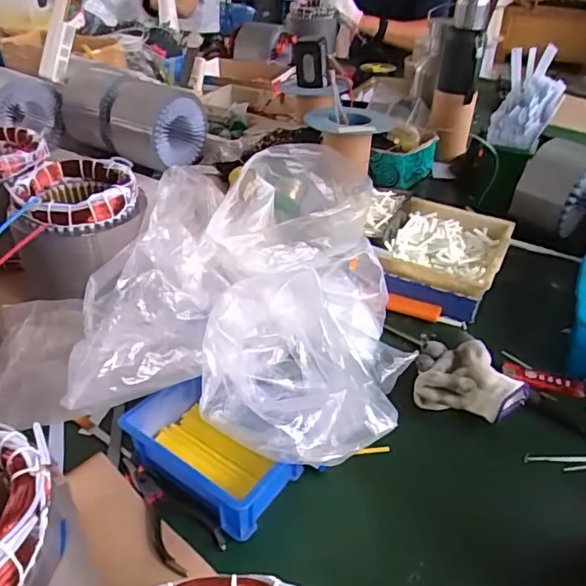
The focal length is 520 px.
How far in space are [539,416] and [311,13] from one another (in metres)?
1.630

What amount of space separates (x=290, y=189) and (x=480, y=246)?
0.293 meters

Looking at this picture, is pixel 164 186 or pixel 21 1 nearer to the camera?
pixel 164 186

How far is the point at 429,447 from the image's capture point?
0.523 m

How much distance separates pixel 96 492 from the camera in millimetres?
447

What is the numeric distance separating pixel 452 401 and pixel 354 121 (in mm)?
569

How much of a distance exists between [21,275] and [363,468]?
0.553 m

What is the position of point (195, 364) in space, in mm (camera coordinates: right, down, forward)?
(-92, 67, 493)

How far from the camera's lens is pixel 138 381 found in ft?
1.506

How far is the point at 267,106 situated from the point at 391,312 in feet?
2.751

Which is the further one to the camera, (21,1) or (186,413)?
(21,1)

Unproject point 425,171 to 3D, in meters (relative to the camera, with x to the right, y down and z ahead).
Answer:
(0.273, -0.249, 1.080)

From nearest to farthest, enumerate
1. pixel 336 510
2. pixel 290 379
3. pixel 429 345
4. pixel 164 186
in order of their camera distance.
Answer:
1. pixel 336 510
2. pixel 290 379
3. pixel 429 345
4. pixel 164 186

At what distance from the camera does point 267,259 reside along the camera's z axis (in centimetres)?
58.0

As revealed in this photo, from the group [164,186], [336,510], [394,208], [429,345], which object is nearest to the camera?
[336,510]

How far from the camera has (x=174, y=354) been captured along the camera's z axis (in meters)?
0.478

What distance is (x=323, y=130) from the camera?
2.940 ft

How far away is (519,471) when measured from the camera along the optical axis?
0.501 metres

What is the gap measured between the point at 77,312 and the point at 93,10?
151.4 cm

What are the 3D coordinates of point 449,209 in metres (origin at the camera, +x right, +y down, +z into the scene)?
(0.242, -0.130, 0.814)

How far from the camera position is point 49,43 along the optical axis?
1.104 m

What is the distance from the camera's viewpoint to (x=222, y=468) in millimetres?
483
